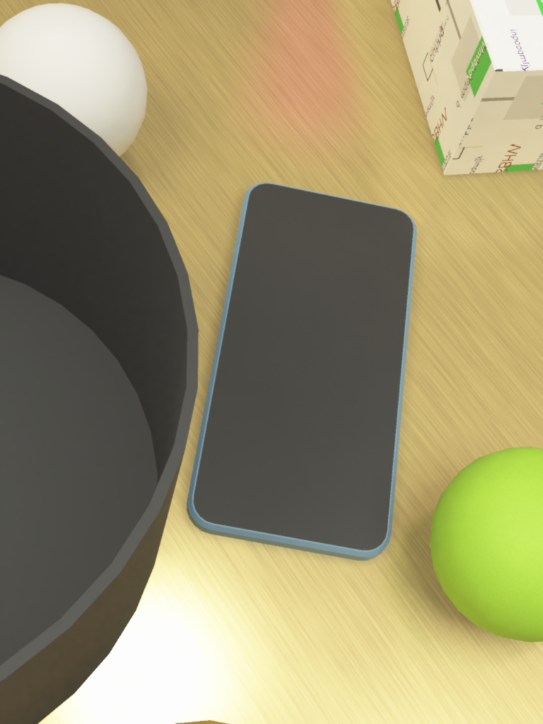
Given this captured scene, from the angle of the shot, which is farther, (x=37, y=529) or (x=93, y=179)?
(x=37, y=529)

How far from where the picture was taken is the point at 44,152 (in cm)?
31.2

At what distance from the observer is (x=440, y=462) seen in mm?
388

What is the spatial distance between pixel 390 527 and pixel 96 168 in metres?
0.17

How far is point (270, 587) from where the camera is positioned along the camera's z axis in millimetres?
356

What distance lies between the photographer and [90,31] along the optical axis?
1.229ft

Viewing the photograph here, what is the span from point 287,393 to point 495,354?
9.3cm

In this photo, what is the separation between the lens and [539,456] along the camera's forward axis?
1.100 feet

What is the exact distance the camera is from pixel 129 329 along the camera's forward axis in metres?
0.35

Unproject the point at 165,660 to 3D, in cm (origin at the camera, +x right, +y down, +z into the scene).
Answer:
(-3.6, 10.2, 34.0)

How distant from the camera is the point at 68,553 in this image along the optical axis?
0.35 metres

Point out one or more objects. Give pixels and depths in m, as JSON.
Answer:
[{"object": "phone", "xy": [307, 376], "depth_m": 0.387}]

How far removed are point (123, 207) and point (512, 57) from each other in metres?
0.19

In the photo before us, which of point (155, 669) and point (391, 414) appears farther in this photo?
point (391, 414)

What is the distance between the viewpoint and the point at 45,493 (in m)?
0.35

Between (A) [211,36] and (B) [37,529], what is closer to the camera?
(B) [37,529]

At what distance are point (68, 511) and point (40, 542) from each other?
15 millimetres

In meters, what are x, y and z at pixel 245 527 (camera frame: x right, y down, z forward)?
(-0.009, 0.059, 0.356)
